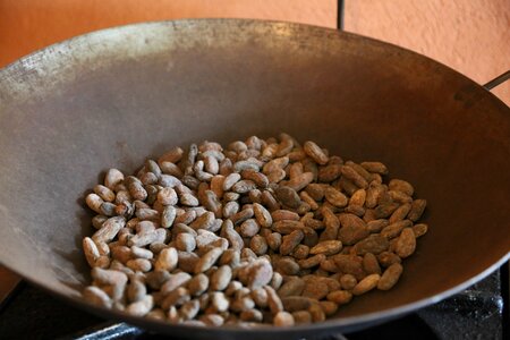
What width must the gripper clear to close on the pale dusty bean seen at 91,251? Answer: 1.0 cm
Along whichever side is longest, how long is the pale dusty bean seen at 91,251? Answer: 2.2 cm
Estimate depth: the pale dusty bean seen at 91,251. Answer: 72.0 cm
